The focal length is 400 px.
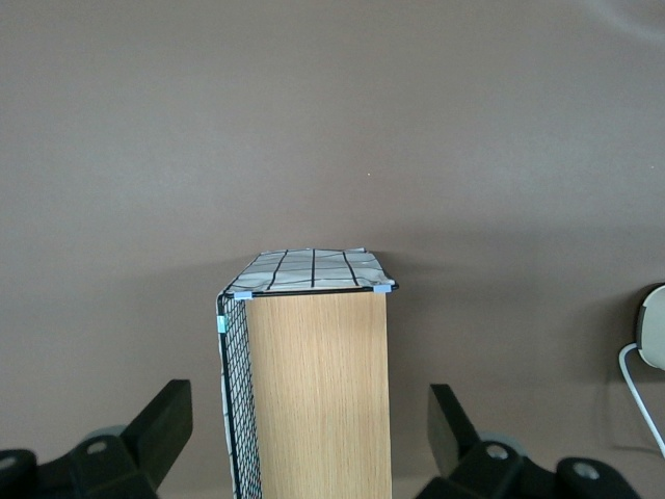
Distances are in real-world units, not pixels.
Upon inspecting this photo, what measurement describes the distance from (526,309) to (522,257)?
76mm

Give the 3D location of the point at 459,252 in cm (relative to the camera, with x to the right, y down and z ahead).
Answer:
(17.5, -0.4, 56.7)

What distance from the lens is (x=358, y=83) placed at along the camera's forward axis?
0.537 m

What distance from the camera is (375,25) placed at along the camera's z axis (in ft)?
1.737

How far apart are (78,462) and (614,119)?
2.230ft

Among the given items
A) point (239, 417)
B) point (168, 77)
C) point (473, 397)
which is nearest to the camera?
point (239, 417)

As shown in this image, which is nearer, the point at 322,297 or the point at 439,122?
the point at 322,297

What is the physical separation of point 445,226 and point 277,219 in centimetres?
23.3

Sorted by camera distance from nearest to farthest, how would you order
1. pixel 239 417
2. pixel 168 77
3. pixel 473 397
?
pixel 239 417, pixel 168 77, pixel 473 397

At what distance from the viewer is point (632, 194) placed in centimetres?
56.4

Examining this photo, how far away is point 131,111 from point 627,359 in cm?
77.6

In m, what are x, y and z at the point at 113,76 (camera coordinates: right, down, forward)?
(-0.295, -0.238, 0.533)

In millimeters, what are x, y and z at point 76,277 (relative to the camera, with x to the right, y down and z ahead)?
(-362, 31, 560)

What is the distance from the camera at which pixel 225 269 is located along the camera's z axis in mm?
564

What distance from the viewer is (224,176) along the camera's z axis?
0.547 metres

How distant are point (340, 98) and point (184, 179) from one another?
237 millimetres

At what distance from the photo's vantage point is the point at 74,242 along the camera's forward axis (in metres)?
0.555

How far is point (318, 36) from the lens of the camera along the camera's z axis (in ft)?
1.737

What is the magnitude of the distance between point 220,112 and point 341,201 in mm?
200

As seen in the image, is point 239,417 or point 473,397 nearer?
point 239,417

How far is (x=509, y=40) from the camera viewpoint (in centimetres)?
53.4

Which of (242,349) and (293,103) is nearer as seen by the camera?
(242,349)

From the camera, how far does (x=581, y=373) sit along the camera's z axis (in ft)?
1.927
